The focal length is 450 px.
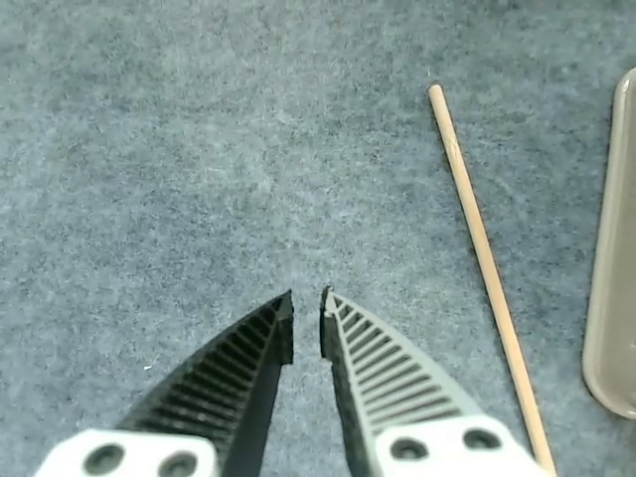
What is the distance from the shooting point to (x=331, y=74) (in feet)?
0.680

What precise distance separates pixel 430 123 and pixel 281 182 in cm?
7.1

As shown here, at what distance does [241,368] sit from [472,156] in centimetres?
13.9

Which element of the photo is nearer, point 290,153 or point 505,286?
point 505,286

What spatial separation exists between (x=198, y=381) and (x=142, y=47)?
19.0cm

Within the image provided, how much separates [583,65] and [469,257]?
96 millimetres

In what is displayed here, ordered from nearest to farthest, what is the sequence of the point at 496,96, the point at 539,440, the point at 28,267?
1. the point at 539,440
2. the point at 496,96
3. the point at 28,267

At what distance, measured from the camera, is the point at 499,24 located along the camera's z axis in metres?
0.199

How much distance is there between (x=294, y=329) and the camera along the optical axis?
19.2 centimetres

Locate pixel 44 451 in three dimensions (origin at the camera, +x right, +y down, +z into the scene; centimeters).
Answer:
(-12.2, 9.5, 20.0)

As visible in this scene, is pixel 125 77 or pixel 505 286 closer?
pixel 505 286

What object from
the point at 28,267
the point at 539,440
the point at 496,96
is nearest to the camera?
the point at 539,440

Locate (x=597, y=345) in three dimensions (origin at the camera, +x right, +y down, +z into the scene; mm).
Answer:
(105, 40, 169)

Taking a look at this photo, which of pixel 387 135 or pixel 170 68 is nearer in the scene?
pixel 387 135

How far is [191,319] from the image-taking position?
0.199 meters

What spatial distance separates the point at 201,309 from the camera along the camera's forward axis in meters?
0.199

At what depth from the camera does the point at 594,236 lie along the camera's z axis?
181 mm

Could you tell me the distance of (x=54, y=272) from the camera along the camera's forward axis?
0.697ft

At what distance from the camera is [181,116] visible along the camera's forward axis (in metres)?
0.215

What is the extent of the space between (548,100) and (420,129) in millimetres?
54

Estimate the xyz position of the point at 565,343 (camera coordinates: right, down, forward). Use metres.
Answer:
(0.097, 0.041, 0.177)

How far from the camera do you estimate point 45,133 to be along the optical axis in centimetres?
22.4
